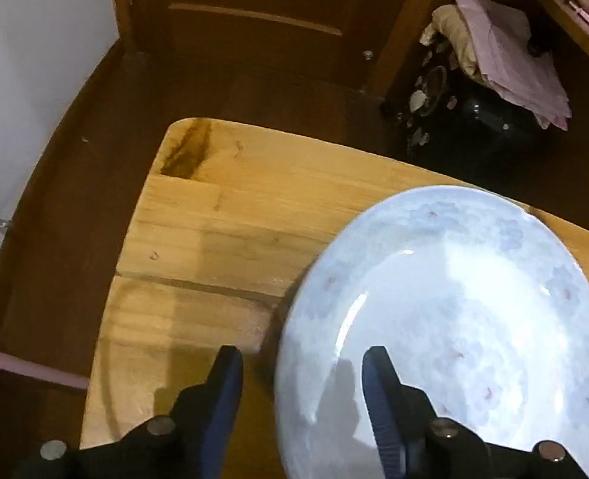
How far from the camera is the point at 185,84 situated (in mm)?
1059

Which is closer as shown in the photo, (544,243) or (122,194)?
(544,243)

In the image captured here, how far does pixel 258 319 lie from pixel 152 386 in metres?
0.051

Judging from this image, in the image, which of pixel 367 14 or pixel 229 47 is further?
pixel 229 47

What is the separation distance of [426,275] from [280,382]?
0.084m

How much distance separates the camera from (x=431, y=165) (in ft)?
2.745

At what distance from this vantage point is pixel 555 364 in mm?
149

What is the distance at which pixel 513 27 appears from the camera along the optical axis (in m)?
0.679

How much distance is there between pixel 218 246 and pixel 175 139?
6.3cm

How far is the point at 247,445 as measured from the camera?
0.124m

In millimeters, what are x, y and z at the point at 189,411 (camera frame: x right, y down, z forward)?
(-26, 42, 82)

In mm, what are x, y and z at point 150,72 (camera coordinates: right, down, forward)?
(-468, -553, 1059)

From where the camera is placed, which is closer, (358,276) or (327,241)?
(358,276)

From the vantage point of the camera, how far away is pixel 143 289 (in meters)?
0.142

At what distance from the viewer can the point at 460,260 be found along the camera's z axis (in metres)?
0.160

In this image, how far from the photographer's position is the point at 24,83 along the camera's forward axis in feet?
2.072

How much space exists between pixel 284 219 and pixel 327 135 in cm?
95.2

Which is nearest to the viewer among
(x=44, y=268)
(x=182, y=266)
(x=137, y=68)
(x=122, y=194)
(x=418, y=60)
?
(x=182, y=266)

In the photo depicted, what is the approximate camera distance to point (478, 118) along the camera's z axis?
2.222 ft

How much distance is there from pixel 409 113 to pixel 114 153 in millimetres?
823

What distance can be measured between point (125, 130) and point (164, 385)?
100.3cm

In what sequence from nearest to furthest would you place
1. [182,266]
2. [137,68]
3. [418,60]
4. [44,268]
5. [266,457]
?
[266,457] < [182,266] < [44,268] < [418,60] < [137,68]

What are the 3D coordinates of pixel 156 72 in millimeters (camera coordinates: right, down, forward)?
(-449, -550, 1062)
